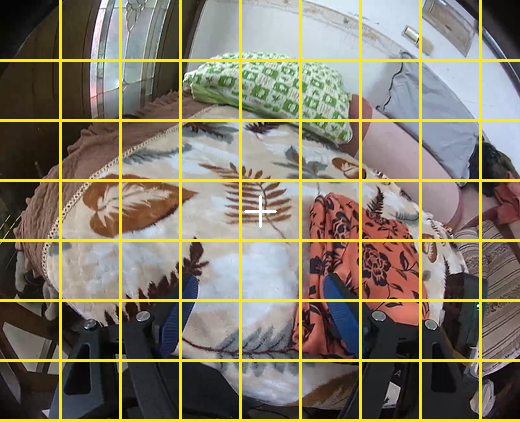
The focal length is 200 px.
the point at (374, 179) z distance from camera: 0.58m
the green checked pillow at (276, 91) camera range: 0.46m
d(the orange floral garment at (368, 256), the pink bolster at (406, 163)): 0.64m
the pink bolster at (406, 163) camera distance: 0.61m
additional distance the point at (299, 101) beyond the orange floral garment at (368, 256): 0.23m
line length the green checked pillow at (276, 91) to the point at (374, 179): 0.42m
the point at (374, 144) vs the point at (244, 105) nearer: The point at (244, 105)
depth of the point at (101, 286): 0.17m
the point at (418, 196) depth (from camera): 0.65m
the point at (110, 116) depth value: 0.58m
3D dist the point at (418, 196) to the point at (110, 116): 1.36m
